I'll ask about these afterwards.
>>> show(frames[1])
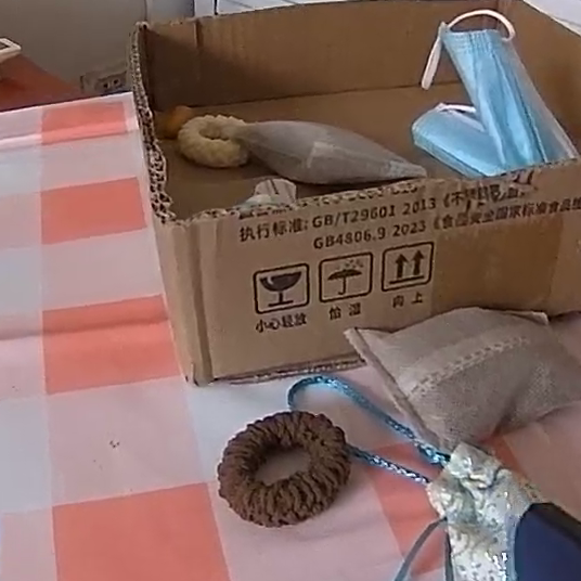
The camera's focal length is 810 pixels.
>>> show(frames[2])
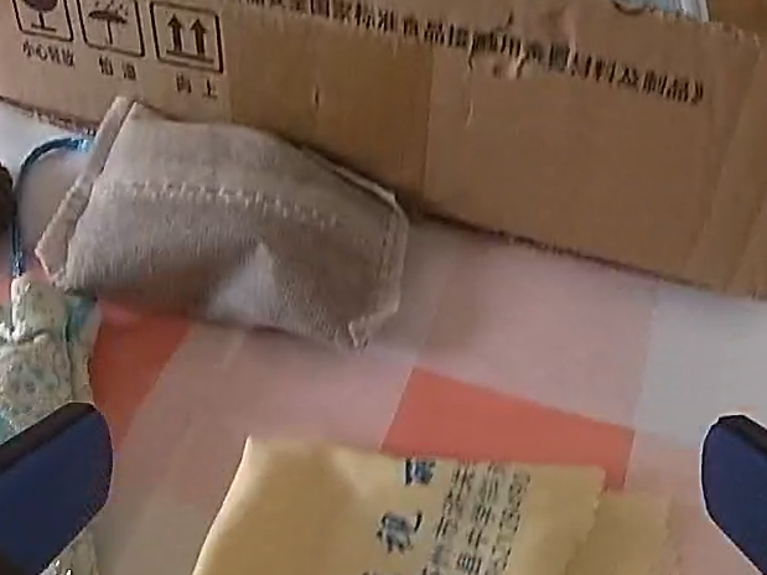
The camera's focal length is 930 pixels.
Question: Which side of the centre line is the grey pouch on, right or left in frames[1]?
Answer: right

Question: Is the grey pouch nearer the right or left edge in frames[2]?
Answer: left

